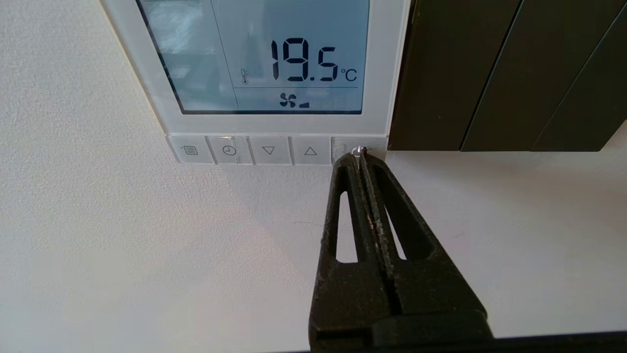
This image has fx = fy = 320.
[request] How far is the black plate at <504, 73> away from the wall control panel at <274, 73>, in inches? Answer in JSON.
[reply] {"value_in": 2.9}
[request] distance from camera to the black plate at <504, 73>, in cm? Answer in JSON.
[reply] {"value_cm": 10.1}
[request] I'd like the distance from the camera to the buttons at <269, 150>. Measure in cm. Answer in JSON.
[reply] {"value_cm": 12.1}
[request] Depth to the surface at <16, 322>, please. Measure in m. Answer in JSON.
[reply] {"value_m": 0.243}
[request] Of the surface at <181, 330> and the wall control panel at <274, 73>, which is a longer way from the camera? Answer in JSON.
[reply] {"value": "surface at <181, 330>"}
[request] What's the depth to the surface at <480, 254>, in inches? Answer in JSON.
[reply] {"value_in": 7.0}
